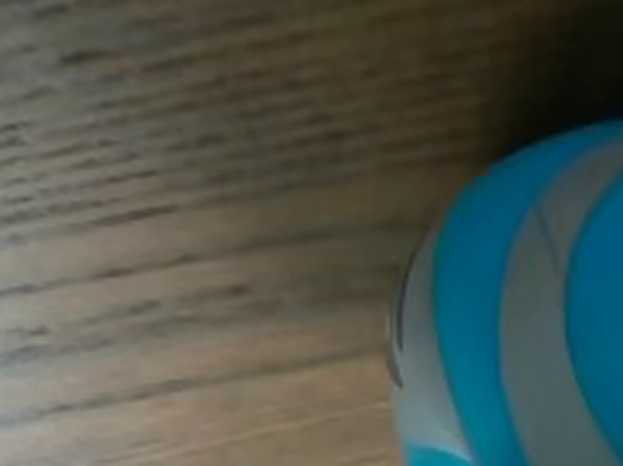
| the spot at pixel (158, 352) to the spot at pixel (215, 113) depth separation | 0.025m. |
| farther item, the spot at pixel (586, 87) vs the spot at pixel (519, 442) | The spot at pixel (586, 87). |
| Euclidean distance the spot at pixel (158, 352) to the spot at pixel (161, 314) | 0.007m. |
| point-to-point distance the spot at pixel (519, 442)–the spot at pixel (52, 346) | 0.070m. |
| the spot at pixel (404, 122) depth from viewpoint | 0.110m. |
